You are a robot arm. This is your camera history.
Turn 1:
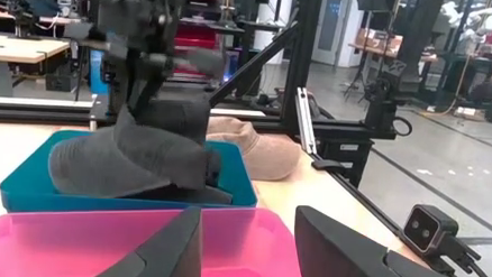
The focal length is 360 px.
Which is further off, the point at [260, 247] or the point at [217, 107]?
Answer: point at [217, 107]
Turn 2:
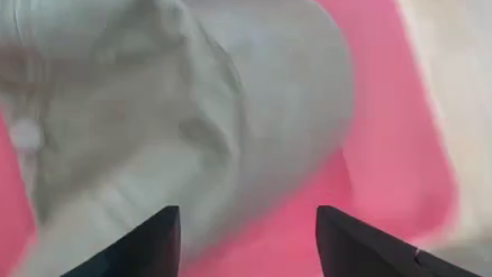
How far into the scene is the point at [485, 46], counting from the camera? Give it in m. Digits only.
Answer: 0.3
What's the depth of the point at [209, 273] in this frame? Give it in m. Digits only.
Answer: 0.2
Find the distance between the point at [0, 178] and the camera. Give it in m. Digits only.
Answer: 0.2
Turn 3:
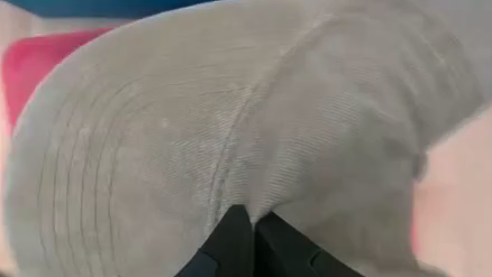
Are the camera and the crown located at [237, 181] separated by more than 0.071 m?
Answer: yes
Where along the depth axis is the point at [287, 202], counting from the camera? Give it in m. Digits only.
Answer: 0.1
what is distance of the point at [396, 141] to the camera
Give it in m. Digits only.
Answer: 0.1
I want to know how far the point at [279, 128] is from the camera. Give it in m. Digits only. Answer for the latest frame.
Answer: 0.1
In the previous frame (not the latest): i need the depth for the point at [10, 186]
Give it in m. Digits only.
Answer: 0.2
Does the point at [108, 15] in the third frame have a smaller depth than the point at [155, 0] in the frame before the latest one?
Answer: no
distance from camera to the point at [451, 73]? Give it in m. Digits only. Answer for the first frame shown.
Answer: 4.5
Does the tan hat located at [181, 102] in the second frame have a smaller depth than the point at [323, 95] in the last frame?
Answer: no
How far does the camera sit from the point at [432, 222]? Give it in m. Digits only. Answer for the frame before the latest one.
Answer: 0.3
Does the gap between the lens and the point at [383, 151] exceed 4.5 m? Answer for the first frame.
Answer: no
